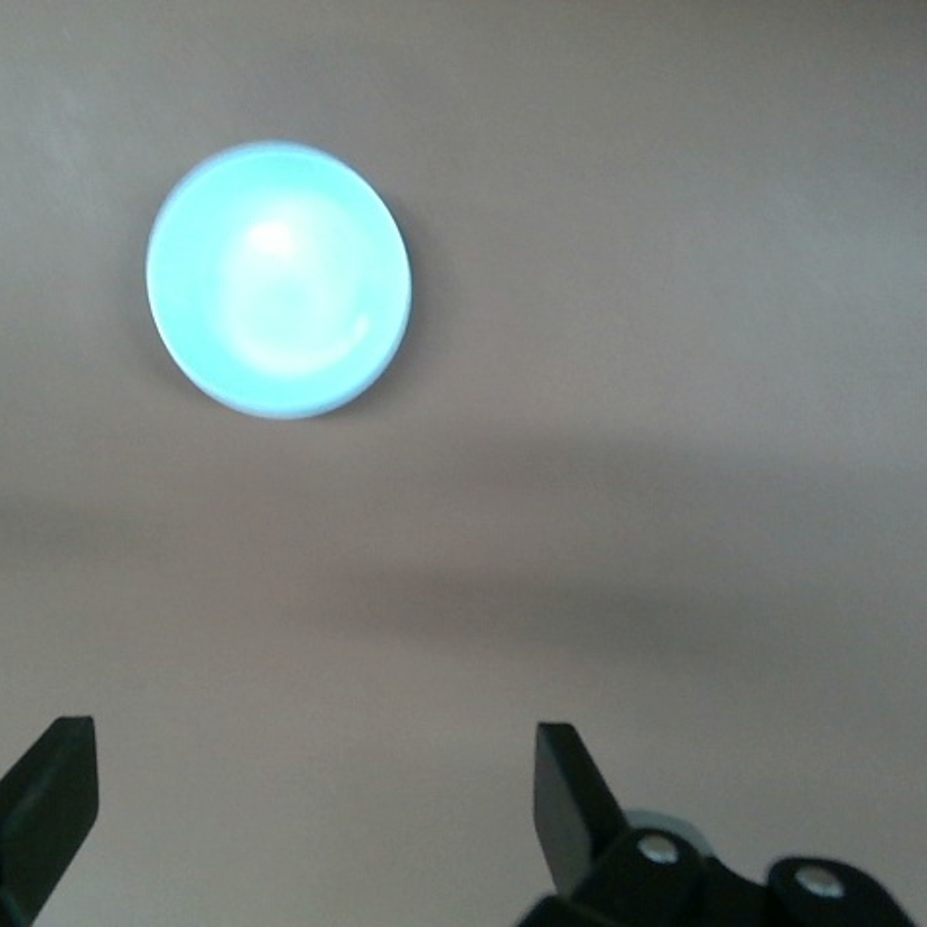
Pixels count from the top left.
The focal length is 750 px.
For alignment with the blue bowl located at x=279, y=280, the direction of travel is left.
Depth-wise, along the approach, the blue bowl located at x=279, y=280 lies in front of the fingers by 22.9 centimeters.
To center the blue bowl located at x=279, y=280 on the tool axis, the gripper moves 3.4 centimeters left and 12.8 centimeters up.
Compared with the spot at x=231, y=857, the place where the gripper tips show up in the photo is higher.
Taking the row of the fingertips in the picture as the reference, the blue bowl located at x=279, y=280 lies above it.
